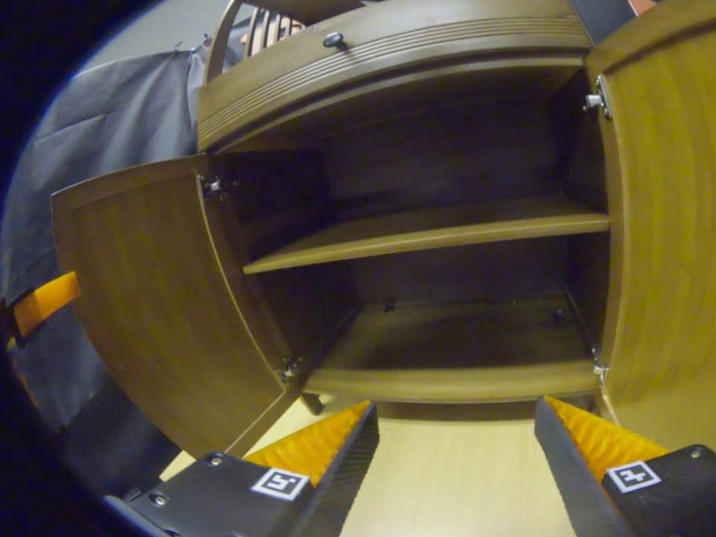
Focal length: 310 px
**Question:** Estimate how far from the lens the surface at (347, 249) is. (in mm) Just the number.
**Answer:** 196

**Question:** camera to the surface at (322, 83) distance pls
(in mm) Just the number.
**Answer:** 145

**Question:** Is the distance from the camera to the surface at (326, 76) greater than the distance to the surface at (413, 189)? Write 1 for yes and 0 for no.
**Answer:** 0

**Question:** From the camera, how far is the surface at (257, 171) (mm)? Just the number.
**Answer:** 255

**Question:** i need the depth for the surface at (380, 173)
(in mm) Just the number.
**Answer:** 329

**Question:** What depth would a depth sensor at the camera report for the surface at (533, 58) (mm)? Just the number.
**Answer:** 100

